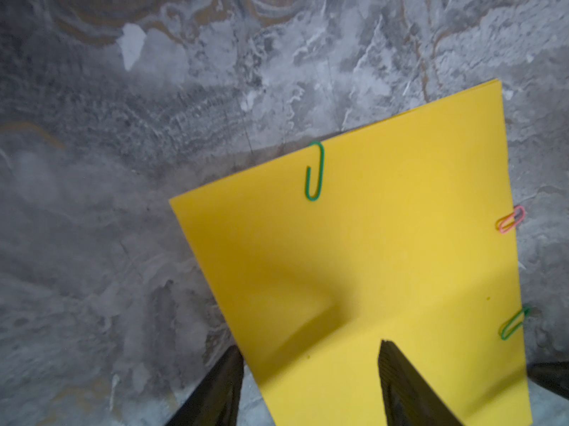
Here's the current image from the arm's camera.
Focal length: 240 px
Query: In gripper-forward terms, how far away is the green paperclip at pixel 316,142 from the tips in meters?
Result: 0.033
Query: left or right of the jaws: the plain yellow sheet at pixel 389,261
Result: right
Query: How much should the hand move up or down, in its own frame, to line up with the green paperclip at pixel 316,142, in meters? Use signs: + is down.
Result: -0.070
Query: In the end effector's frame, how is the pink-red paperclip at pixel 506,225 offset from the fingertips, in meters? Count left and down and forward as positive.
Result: [-0.103, -0.027, 0.049]
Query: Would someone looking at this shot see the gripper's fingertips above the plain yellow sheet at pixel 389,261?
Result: no
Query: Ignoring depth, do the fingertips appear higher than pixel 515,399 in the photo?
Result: yes
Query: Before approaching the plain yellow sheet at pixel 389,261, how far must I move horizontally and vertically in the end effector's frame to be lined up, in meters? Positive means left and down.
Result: [-0.036, -0.022]
